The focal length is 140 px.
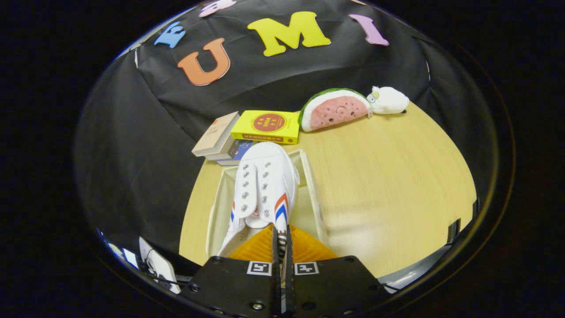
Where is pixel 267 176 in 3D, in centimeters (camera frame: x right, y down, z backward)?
(-2.3, 2.1, -16.9)

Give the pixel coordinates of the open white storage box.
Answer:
(314, 194)

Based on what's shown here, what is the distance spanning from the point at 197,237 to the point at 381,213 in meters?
0.58

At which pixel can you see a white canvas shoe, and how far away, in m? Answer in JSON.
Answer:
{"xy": [264, 187], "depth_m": 0.163}

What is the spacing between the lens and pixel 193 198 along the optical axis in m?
0.54

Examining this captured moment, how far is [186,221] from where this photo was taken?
17.26 inches

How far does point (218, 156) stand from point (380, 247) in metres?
0.68

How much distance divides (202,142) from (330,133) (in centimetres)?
57.9

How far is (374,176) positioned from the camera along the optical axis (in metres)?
0.34

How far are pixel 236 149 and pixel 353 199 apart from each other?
50.1 centimetres

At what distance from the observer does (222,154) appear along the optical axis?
1.830 feet

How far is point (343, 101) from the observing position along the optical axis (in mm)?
459

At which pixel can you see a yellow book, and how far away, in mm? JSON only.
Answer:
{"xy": [266, 126], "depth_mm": 553}

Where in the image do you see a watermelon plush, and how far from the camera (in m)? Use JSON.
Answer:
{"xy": [333, 109], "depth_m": 0.473}

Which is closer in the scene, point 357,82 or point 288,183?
point 288,183

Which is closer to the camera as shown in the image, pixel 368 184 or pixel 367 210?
pixel 367 210

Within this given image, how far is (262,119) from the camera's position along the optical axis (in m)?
0.58

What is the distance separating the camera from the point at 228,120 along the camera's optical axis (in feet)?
2.07

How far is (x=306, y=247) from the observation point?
9.3 centimetres

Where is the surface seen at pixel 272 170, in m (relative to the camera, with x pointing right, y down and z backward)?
(-0.017, 0.012, -0.171)

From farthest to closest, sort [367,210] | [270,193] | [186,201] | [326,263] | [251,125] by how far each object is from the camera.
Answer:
[186,201] > [251,125] > [367,210] > [270,193] > [326,263]

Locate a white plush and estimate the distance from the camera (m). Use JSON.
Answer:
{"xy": [388, 100], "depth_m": 0.415}

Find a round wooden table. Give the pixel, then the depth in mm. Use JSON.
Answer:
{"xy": [388, 186], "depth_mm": 307}
